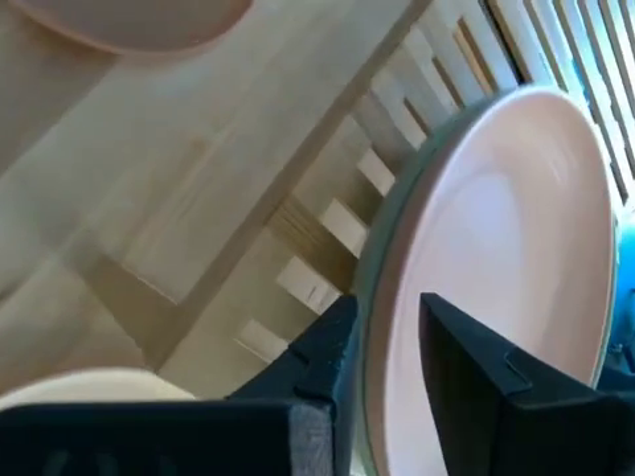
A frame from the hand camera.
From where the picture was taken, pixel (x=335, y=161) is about 16.0 centimeters away.
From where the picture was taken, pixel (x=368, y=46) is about 37.7 centimeters away.
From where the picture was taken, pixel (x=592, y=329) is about 23.7 centimeters away.
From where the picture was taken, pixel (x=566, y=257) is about 23.2 centimeters away.
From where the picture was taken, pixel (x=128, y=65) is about 27.2 centimeters away.
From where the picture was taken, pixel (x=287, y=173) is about 15.8 centimeters away.
